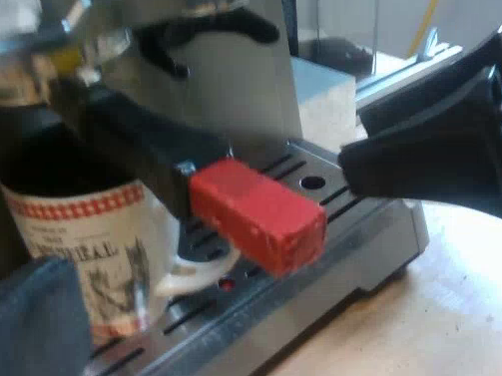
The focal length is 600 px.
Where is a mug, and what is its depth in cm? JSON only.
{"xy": [78, 208], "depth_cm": 26.9}
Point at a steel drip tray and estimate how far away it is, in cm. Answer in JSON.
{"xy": [227, 328], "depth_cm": 33.0}
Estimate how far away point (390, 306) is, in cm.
40.7
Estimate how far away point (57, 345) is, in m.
0.108
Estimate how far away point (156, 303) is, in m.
0.324
